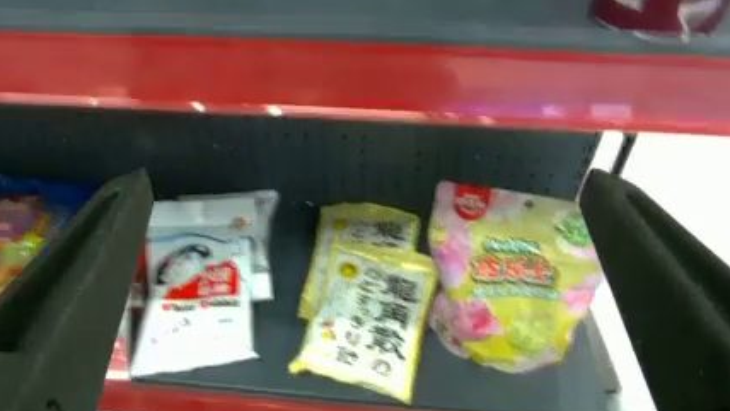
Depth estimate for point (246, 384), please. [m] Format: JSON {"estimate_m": 0.607}
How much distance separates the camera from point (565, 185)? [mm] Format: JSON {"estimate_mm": 761}
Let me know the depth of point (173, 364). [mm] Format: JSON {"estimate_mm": 612}
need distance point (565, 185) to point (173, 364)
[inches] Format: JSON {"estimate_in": 21.2}
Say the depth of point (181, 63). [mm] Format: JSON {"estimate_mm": 301}
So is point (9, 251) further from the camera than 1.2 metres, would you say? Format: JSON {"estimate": false}
